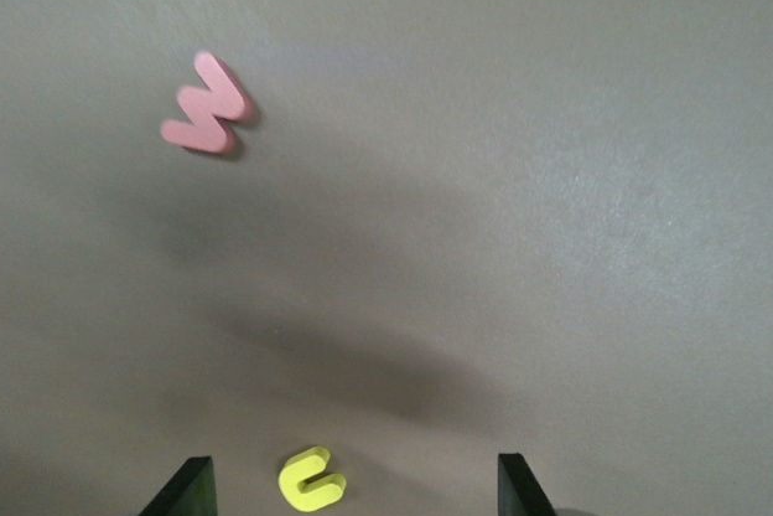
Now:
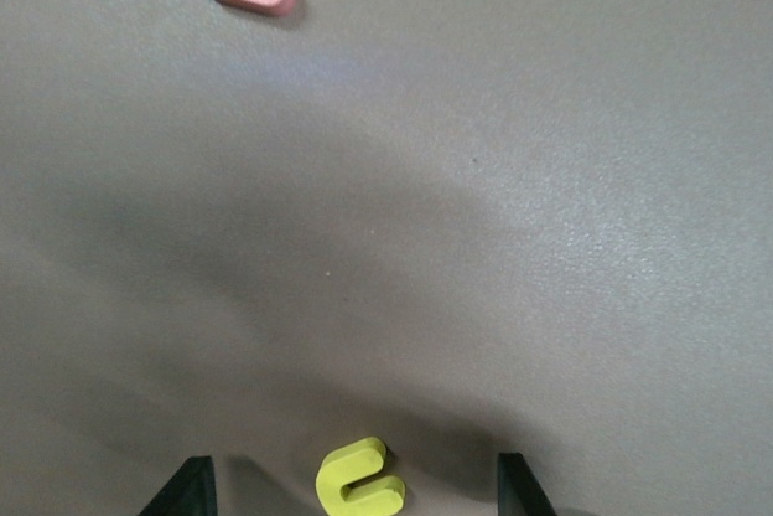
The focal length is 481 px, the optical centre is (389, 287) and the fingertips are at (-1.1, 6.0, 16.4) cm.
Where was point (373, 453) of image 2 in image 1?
[318, 458]
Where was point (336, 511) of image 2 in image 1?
[295, 500]
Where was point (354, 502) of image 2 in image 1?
[309, 493]
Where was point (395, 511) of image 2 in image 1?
[337, 499]
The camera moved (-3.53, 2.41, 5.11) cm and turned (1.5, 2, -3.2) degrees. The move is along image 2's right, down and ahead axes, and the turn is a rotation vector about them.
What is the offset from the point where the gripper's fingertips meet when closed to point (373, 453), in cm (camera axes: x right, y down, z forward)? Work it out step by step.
In image 1: (318, 458)
Lens distortion: small
Corrected for the turn = (318, 458) rotated by (-1.5, -2, 3.2) degrees = (290, 469)
Shift in x = 290 - 373 = -83 px
Pixels from centre = 290 - 389 = -99 px
Depth = (focal length * move right - pixels from centre * move ahead) / shift = (481 * (-3.53) - (-99) * 5.11) / (-83) = (-1697.93 - (-505.89)) / (-83) = -1192.04 / (-83) = 14.4 cm
Right of the camera = (x - centre x) * depth / focal length = (373 - 389) * 14.4 / 481 = -0.5 cm
Down from the camera = (y - centre y) * depth / focal length = (453 - 287) * 14.4 / 481 = 5.0 cm
From the fingertips = (right, down, depth) - fingertips = (-0.5, 5.0, 14.4) - (-1.1, 6.0, 16.4) = (0.6, -1.0, -2.0) cm
Between the fingers? maybe
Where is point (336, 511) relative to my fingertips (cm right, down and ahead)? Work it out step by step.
In image 1: (295, 500)
Lens distortion: small
Corrected for the turn = (295, 500) rotated by (-1.5, -2, 3.2) degrees = (264, 511)
Shift in x = 264 - 336 = -72 px
Pixels from centre = 264 - 389 = -125 px
Depth = (focal length * move right - pixels from centre * move ahead) / shift = (481 * (-3.53) - (-125) * 5.11) / (-72) = (-1697.93 - (-638.75)) / (-72) = -1059.18 / (-72) = 14.7 cm
Right of the camera = (x - centre x) * depth / focal length = (336 - 389) * 14.7 / 481 = -1.6 cm
Down from the camera = (y - centre y) * depth / focal length = (511 - 287) * 14.7 / 481 = 6.8 cm
From the fingertips = (right, down, depth) - fingertips = (-1.6, 6.8, 14.7) - (-1.1, 6.0, 16.4) = (-0.5, 0.8, -1.7) cm
Between the fingers? yes
